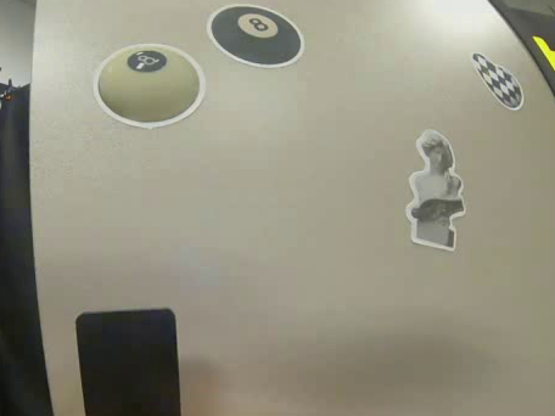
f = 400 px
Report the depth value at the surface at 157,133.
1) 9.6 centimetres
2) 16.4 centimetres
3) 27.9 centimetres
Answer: 2
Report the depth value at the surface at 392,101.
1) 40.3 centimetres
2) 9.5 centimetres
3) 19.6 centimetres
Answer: 3
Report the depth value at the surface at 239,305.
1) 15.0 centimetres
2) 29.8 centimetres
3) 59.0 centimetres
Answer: 1
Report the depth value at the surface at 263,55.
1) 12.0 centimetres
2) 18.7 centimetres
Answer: 2
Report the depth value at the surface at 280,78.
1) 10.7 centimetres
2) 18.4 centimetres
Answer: 2
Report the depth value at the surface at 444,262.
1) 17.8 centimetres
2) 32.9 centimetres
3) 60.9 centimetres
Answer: 1
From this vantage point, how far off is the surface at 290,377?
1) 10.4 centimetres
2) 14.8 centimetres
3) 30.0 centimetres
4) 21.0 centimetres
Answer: 2
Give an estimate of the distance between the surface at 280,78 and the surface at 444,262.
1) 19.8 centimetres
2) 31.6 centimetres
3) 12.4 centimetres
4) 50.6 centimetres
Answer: 3
